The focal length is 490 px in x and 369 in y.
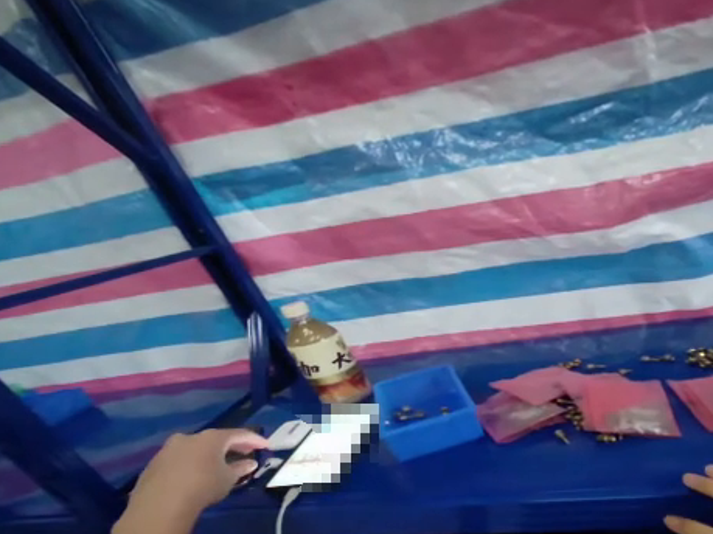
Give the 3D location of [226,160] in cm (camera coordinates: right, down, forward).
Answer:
(-17.0, -18.9, 80.7)

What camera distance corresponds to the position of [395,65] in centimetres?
66.3

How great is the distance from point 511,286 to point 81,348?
797 millimetres

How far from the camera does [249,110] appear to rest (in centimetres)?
76.8

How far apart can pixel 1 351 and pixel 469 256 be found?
0.928 metres

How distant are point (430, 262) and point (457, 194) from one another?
137 millimetres

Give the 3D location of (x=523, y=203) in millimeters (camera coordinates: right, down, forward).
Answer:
(211, -110, 622)

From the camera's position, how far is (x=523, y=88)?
1.961 ft

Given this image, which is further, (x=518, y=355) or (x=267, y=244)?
(x=267, y=244)

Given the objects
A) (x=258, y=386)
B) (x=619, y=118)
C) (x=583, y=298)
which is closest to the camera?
(x=619, y=118)

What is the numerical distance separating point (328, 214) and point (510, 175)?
0.279m

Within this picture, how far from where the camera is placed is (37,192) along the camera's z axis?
3.251ft

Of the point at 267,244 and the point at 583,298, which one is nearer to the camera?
the point at 583,298

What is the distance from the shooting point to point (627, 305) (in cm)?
62.5

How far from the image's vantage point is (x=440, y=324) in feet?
2.535

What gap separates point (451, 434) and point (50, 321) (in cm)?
83.7

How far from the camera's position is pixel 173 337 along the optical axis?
928 millimetres

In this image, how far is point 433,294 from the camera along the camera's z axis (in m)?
0.770

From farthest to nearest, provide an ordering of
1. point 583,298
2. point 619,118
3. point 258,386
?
1. point 258,386
2. point 583,298
3. point 619,118

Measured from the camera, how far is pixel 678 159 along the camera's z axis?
0.537 metres

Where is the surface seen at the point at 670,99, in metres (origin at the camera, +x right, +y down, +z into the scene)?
(0.355, -0.258, 0.541)

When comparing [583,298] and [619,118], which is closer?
[619,118]

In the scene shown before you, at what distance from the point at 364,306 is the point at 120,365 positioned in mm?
561
